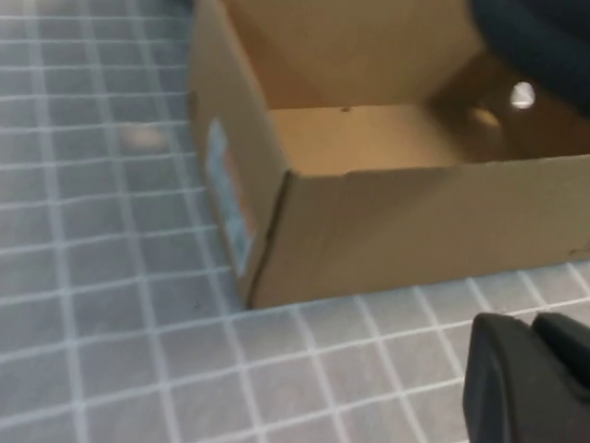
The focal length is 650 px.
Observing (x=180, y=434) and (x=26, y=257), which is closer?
(x=180, y=434)

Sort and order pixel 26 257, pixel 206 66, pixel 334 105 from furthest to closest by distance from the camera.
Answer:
pixel 334 105 → pixel 206 66 → pixel 26 257

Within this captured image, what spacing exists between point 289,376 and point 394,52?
0.315 m

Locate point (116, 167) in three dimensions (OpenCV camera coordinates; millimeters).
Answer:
(-135, -41, 494)

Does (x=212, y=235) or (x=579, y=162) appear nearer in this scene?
(x=579, y=162)

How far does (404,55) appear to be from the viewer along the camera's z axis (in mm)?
588

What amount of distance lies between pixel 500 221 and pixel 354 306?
0.112 m

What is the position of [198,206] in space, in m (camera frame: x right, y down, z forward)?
(-0.072, -0.011, 0.486)

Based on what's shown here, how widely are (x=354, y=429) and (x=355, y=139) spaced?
273 mm

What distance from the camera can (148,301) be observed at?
420mm

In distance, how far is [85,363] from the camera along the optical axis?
1.250 feet

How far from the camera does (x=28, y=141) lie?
0.494m

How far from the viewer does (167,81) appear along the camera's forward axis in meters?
0.581

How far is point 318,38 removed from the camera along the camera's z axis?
0.544m

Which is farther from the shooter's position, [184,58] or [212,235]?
[184,58]

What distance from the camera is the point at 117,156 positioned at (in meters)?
0.503

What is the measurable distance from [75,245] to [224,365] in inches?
5.21

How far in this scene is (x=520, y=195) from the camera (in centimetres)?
42.0

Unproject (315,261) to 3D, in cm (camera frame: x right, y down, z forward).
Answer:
(1.3, 2.5, 40.5)

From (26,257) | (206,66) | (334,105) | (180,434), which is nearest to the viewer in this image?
(180,434)

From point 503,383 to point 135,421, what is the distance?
0.313 m

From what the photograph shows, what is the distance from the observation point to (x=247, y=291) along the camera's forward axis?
420mm

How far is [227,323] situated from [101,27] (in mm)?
346
